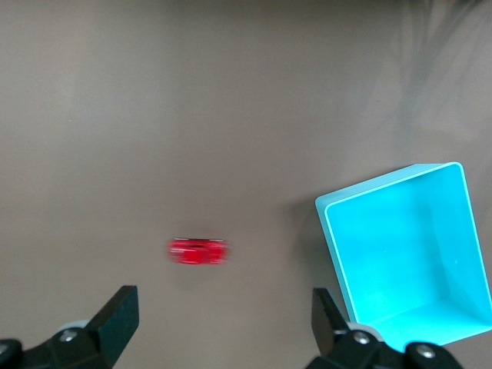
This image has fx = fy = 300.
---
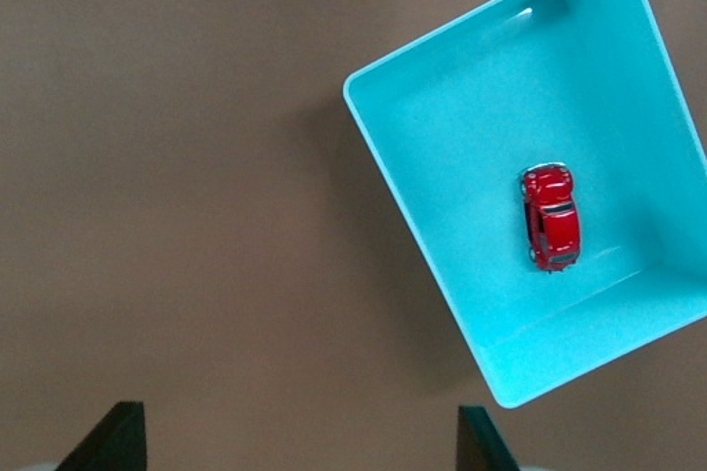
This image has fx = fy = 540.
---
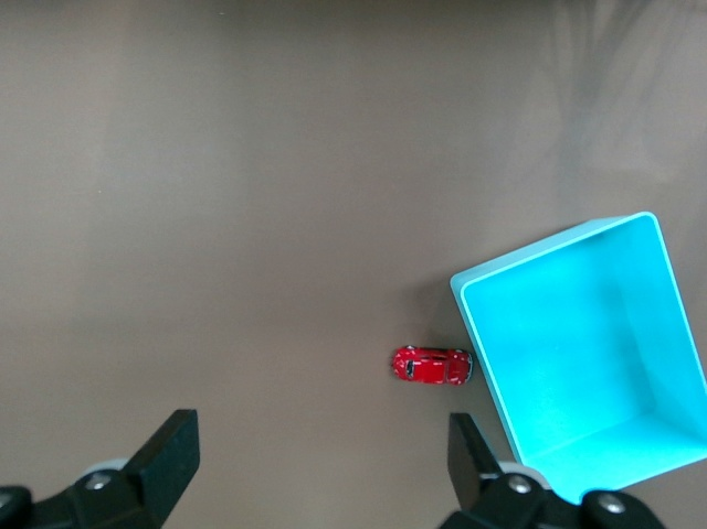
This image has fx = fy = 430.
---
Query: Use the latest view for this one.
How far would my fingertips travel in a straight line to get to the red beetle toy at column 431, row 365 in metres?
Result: 0.432 m
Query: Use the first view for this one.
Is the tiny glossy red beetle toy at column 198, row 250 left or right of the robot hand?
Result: left
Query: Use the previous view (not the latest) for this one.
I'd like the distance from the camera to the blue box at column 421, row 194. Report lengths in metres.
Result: 0.530 m
